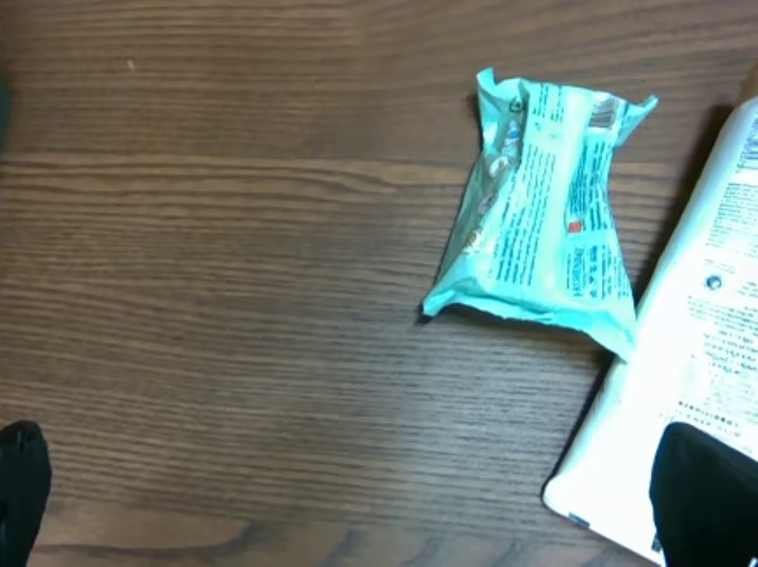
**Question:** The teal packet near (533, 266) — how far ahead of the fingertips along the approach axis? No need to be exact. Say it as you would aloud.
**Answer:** Five inches

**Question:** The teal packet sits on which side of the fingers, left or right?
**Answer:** Right

